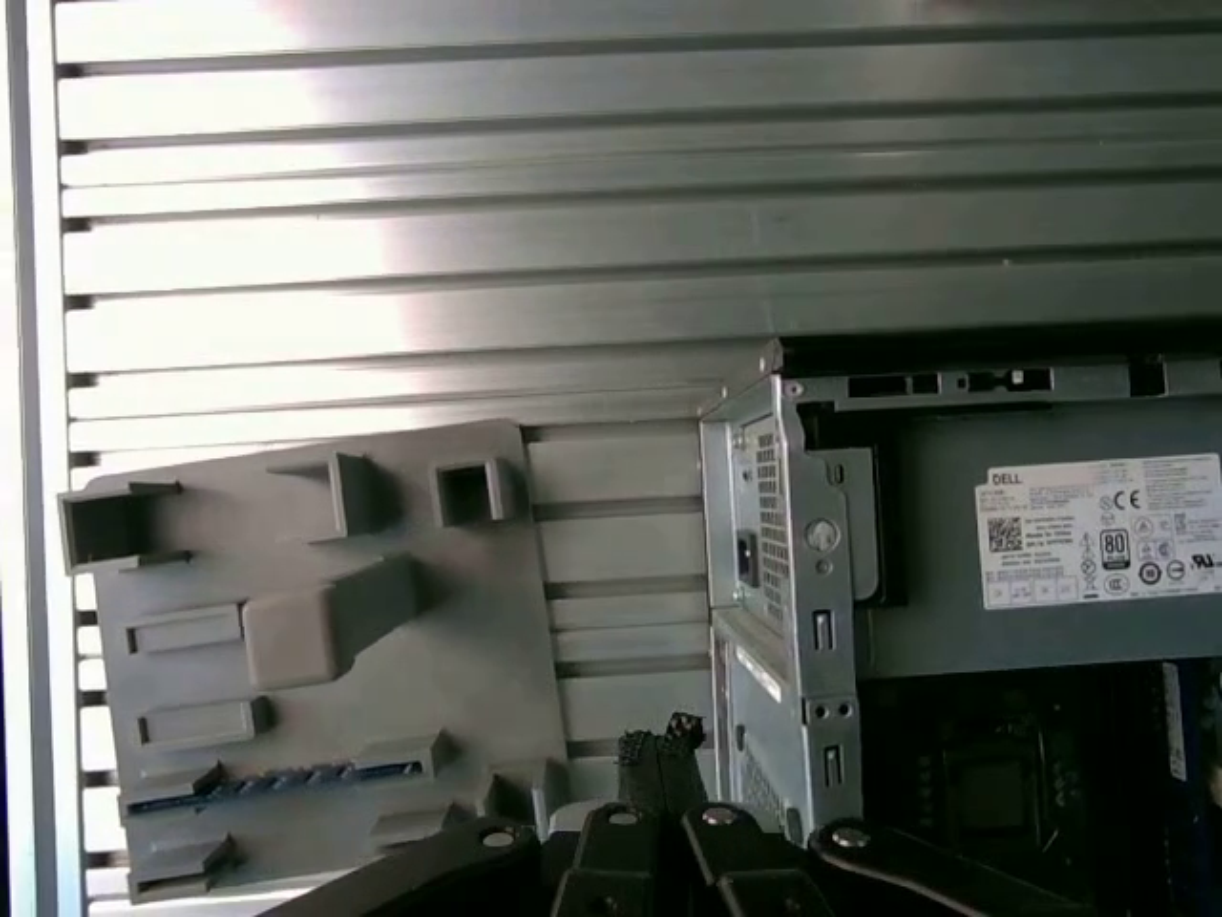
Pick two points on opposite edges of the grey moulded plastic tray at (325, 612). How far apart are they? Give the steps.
Real size ≈ 21.7 cm
Opposite edges: (109, 692), (546, 619)
Size in pixels = √((546 - 109)² + (692 - 619)²) = 443 px
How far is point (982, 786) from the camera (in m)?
0.361
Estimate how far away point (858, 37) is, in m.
0.388
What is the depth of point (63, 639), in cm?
37.4
